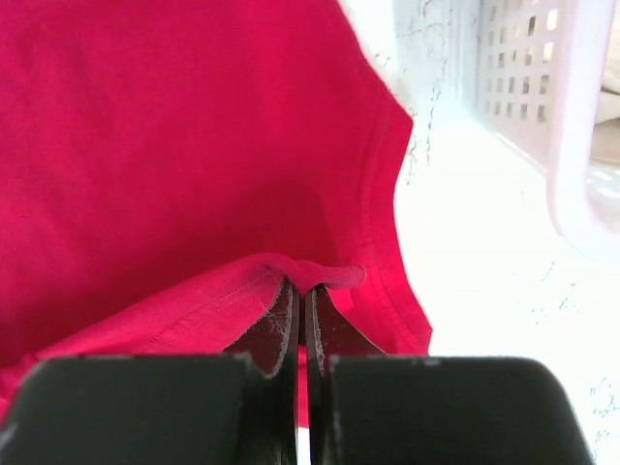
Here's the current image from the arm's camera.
How far is the surface at <314, 256> from where the picture was taken? I need it in centimeters.
22.3 centimetres.
Can you see whether the surface at <507, 186> or the surface at <73, 236> is farther from the camera?
The surface at <507, 186>.
In terms of distance to the camera, which is greater: the surface at <348, 294> or the surface at <160, 213>?
The surface at <348, 294>.
For this image, is the surface at <313, 21> less than 9 centimetres away from the camera?
No.
Measure how far the surface at <73, 236> and the surface at <160, 213> are from each other. I need it in centimeters.
4.6 centimetres.
Does the surface at <390, 160> sit beyond the 50 centimetres mark from the camera?
No.
